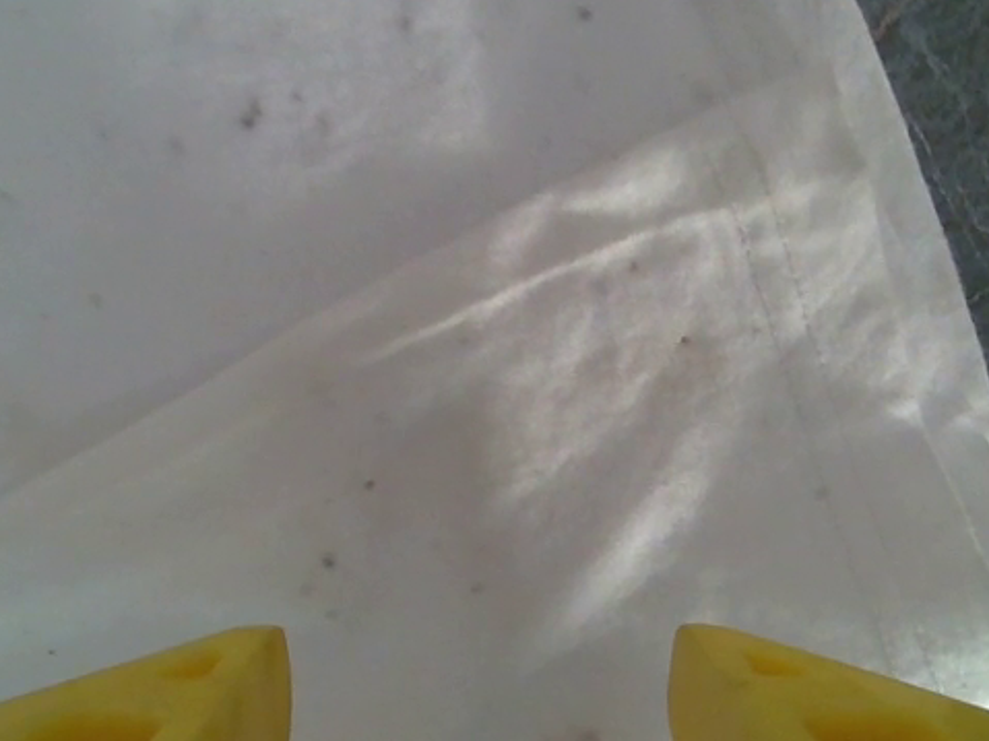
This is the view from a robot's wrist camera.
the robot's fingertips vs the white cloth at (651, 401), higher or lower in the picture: lower
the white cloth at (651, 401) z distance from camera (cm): 14
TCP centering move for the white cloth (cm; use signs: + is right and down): +3, +0
